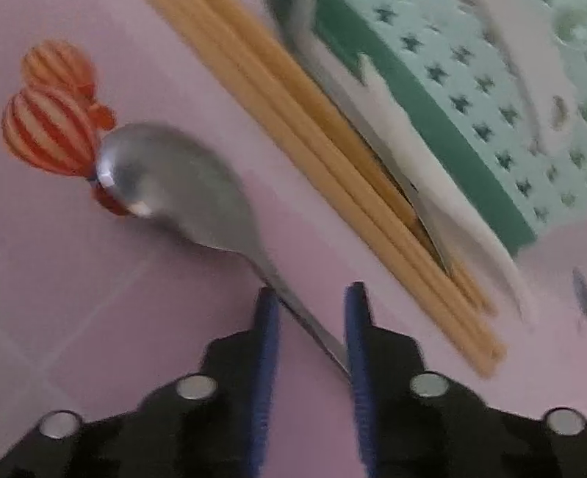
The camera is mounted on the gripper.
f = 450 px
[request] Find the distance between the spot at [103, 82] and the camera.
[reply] Approximately 13.3 centimetres
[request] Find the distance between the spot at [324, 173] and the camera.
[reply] Approximately 17.4 centimetres
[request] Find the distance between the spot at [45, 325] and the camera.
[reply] Approximately 10.0 centimetres
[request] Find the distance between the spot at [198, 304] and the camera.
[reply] Approximately 12.8 centimetres
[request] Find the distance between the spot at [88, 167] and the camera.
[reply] Approximately 12.2 centimetres
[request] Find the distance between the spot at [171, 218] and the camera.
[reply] Approximately 12.2 centimetres
